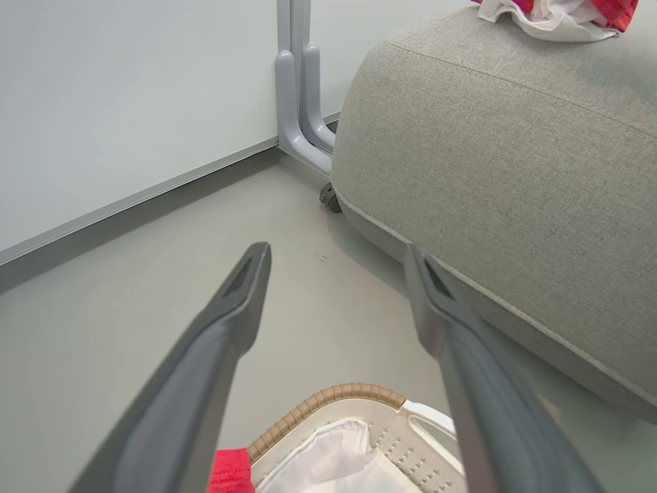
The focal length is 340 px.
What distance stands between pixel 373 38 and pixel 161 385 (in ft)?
2.736

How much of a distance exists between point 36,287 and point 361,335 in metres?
0.478

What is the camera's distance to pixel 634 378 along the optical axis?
328mm

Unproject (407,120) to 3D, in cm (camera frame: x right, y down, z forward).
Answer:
(8.6, -13.8, 36.0)

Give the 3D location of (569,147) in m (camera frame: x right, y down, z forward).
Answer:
(0.206, -0.085, 0.279)

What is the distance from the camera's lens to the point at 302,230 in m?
0.603

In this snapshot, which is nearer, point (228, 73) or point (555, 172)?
point (555, 172)

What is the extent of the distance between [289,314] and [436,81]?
0.347 metres

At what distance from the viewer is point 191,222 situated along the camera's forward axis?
590 mm

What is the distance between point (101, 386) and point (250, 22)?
1.800ft

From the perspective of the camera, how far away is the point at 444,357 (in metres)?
0.077

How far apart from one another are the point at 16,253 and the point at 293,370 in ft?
1.325

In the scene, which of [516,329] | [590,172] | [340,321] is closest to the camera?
[590,172]

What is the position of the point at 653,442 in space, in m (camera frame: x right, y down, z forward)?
(0.411, 0.249, 0.404)

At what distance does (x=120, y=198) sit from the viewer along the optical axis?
0.503 meters

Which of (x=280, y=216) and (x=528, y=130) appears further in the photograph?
(x=280, y=216)

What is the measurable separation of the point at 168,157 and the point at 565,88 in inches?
20.65

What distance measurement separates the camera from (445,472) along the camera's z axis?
0.268 metres

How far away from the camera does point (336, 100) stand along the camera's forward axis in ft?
2.466

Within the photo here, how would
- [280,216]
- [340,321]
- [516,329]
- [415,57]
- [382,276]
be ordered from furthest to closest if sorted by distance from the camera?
[280,216]
[382,276]
[340,321]
[516,329]
[415,57]

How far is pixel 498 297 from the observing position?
389 millimetres

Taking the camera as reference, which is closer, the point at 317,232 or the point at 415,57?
the point at 415,57

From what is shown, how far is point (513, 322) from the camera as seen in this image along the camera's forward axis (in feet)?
1.311
